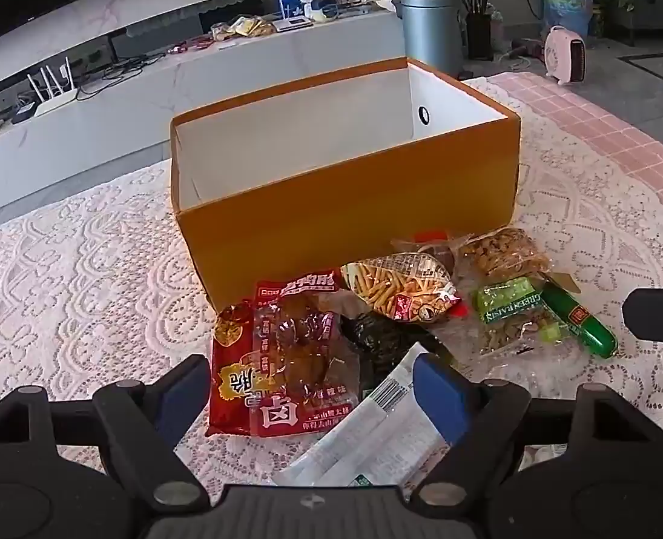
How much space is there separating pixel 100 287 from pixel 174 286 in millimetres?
96

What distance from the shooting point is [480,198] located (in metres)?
0.386

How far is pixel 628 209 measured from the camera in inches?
16.38

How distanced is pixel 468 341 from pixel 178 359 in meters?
0.235

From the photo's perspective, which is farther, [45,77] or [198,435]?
[45,77]

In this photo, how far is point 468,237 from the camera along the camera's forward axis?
407mm

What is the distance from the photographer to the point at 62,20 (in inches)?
55.79

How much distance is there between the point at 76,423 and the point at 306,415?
211 millimetres

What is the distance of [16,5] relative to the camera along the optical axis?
1.228 metres

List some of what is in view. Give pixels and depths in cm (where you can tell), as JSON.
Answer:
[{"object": "green raisin bag", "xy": [516, 311], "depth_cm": 29.4}, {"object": "white packet", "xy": [364, 432], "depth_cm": 27.2}, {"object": "lace-covered table", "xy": [80, 275]}, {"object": "orange box", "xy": [346, 208], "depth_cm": 34.7}, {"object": "green sausage", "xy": [582, 320], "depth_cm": 30.2}, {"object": "red meat packet", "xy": [286, 366], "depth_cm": 30.1}]

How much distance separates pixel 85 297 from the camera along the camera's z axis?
433mm

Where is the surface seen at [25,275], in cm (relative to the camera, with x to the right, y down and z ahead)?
(-38.9, 1.1, 48.1)

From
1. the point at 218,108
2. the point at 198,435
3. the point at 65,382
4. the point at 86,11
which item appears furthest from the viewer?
the point at 86,11

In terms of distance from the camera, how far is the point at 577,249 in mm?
386

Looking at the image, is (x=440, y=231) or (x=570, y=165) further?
(x=570, y=165)

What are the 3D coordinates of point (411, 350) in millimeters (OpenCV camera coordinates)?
(55, 56, 307)

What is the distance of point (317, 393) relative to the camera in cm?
28.9

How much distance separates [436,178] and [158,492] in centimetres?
33.5
